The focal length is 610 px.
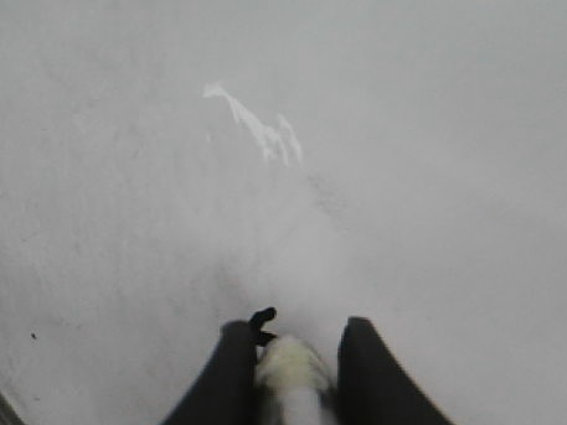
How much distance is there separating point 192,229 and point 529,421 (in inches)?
4.47

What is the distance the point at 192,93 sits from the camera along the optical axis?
0.673 ft

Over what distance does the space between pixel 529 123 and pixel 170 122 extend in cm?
11.5

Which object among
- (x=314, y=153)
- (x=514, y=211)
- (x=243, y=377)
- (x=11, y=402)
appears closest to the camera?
(x=243, y=377)

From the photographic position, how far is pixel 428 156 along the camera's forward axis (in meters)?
0.166

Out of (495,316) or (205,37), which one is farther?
(205,37)

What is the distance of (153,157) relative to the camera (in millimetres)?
211

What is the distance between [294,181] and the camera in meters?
0.185

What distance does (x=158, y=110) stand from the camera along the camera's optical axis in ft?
0.693

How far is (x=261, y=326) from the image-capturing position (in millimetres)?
186

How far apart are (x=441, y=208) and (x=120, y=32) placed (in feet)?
0.440

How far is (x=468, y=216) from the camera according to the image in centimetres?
16.0

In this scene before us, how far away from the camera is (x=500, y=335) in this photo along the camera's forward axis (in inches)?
6.08

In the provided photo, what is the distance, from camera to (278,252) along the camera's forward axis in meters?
0.186

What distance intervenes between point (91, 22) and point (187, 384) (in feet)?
0.448

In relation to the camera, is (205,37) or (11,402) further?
(11,402)

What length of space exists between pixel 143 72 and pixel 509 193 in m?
0.131

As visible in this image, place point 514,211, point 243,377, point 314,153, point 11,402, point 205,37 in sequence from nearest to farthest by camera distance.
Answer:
point 243,377, point 514,211, point 314,153, point 205,37, point 11,402

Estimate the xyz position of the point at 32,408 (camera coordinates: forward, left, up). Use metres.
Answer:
(0.229, 0.092, -0.072)

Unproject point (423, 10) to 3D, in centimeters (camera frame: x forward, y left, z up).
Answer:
(17.0, -3.9, 5.7)

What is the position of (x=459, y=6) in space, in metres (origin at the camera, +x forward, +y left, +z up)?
(0.165, -0.048, 0.056)

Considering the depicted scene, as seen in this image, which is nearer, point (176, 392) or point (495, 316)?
point (495, 316)

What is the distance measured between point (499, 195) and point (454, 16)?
0.051m
